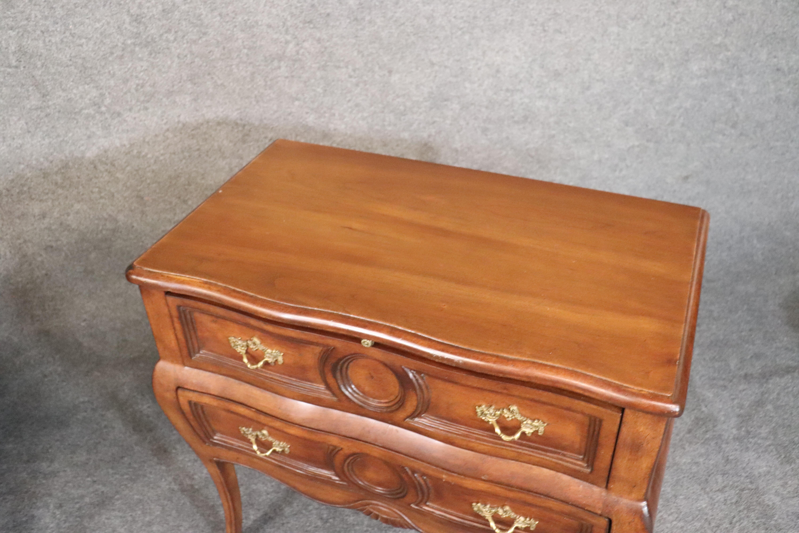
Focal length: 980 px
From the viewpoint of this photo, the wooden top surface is five feet away.
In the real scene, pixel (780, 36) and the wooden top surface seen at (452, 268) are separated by three feet, point to point.
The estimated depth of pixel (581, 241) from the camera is five feet.
